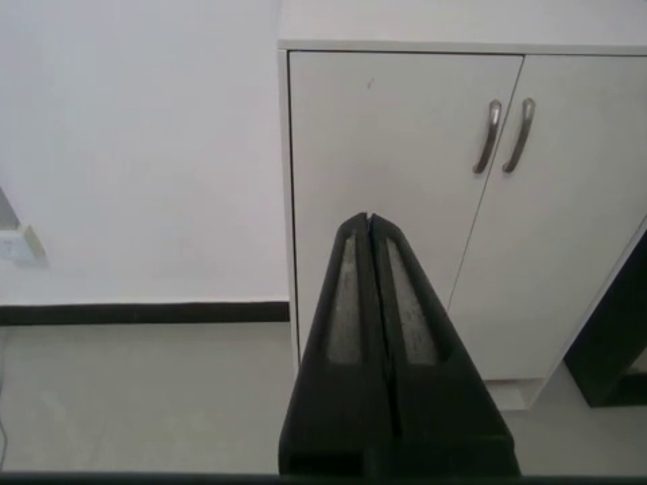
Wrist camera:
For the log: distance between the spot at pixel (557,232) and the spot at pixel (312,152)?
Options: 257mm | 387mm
387mm
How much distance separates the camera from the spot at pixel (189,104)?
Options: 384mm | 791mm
791mm
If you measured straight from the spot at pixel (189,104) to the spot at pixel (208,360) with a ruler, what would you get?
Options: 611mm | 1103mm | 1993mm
611mm
